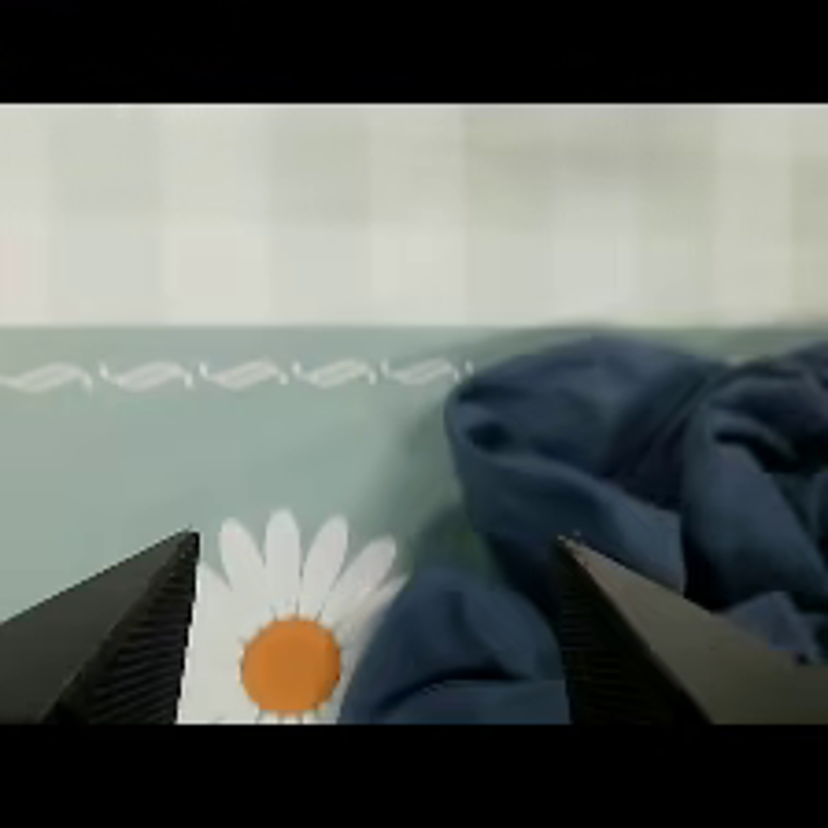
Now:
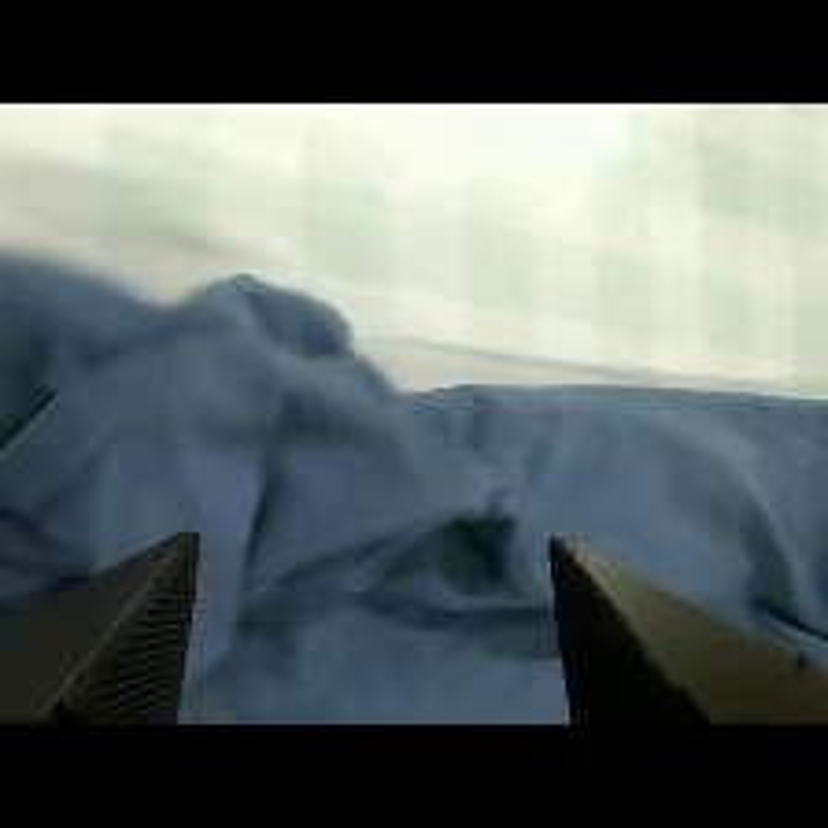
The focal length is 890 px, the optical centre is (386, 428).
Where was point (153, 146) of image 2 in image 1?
out of view
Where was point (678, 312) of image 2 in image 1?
out of view
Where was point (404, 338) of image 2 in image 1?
out of view
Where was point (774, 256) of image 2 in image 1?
out of view
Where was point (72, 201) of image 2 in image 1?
out of view
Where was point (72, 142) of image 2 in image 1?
out of view
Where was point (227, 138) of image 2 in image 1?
out of view
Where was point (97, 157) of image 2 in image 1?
out of view
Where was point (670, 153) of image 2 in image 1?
out of view
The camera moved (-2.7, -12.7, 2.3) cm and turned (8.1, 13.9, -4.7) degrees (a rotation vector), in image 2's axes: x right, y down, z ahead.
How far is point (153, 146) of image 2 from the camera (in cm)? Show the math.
Match in image 1: out of view, so can't triangulate
Estimated depth ≈ 33.8 cm
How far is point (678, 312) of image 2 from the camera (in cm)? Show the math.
Match in image 1: out of view, so can't triangulate
Estimated depth ≈ 47.4 cm
